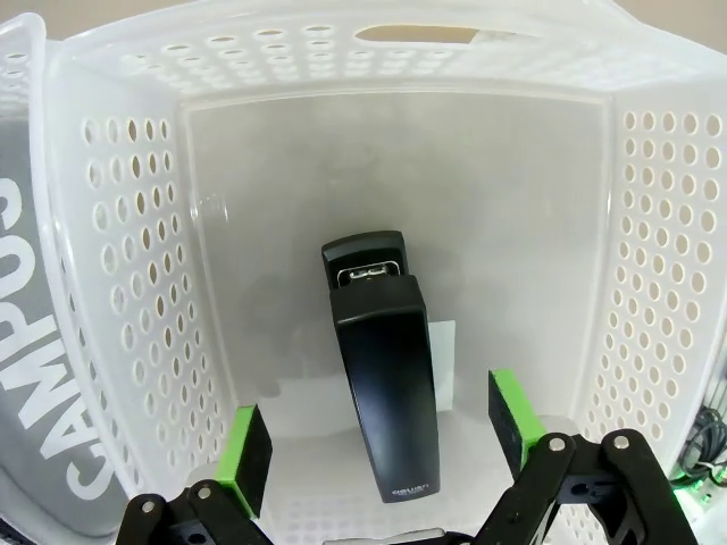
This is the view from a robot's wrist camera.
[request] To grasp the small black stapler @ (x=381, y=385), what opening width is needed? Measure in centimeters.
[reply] About 2.9 centimeters.
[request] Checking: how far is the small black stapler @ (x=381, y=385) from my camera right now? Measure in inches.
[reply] About 5.5 inches.
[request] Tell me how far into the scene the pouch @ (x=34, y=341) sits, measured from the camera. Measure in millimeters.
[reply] About 142 millimeters.
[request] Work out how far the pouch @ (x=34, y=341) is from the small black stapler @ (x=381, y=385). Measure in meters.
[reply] About 0.151 meters.
